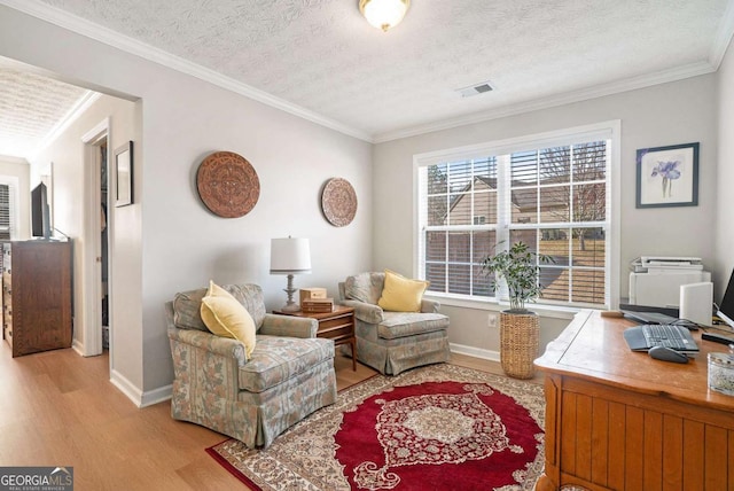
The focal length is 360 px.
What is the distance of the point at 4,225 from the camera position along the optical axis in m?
5.47

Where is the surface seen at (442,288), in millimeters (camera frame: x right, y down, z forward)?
(896, 513, 4238)

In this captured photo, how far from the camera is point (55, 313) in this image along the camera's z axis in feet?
13.0

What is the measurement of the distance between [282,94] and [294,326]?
7.04ft

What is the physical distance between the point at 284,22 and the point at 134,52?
3.76 ft

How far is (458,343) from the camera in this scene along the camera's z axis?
398cm

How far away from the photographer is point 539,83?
122 inches

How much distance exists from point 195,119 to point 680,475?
341 centimetres

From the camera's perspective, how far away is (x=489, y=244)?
12.7ft

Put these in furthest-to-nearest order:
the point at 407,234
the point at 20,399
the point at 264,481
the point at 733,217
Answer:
the point at 407,234 > the point at 20,399 > the point at 733,217 > the point at 264,481

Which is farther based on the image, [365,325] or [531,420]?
[365,325]

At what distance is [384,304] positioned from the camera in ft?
12.6

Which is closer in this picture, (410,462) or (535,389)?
(410,462)

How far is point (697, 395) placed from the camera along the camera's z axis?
3.57 feet

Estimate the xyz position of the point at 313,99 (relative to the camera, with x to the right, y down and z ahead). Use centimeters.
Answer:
(-52, -142, 346)

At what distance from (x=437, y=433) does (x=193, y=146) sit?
2774 millimetres

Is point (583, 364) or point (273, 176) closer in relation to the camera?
point (583, 364)

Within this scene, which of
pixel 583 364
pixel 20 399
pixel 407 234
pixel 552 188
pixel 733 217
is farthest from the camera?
pixel 407 234

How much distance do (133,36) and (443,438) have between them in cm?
333

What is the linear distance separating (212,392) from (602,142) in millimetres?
3771

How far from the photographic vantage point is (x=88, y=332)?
12.4 ft

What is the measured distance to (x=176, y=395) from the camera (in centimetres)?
242

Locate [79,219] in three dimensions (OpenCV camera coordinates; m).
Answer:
(-3.10, -0.28, 3.83)
